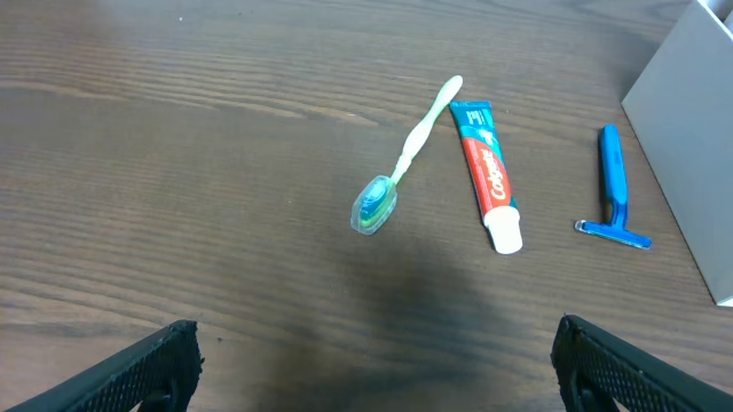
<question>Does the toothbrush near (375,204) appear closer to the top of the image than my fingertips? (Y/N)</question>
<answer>Y</answer>
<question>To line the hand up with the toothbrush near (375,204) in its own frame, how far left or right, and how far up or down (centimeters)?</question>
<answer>0.4cm right, then 2.9cm down</answer>
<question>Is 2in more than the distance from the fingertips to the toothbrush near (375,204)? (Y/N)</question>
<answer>N</answer>
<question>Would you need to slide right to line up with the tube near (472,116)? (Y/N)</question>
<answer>Y</answer>
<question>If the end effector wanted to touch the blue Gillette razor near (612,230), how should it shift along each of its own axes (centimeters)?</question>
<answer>15.5cm right, then 4.4cm down, then 13.3cm forward</answer>
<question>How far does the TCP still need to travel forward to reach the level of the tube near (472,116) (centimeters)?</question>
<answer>22.7cm</answer>
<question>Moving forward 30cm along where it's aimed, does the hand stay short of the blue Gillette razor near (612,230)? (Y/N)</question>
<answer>N</answer>
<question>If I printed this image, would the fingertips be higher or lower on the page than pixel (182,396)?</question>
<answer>higher</answer>
